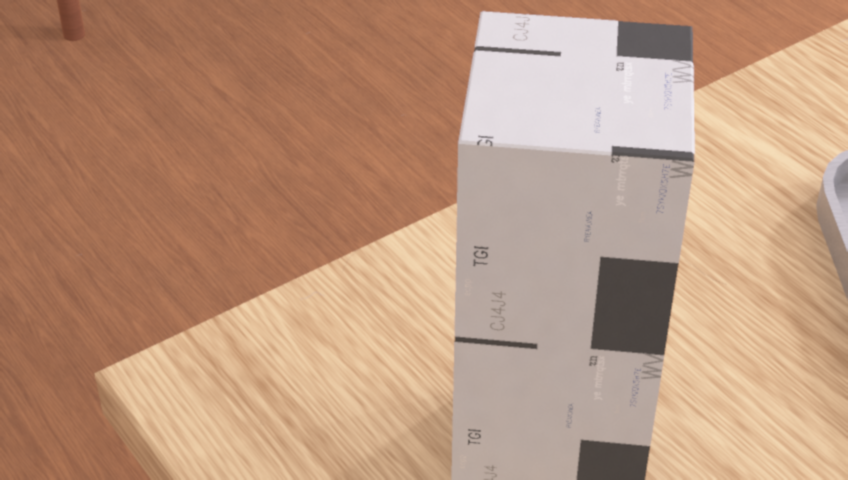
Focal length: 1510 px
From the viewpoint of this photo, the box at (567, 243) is 18.8 in away.
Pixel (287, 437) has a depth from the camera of 24.2 in.
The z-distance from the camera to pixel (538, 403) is 20.9 in.
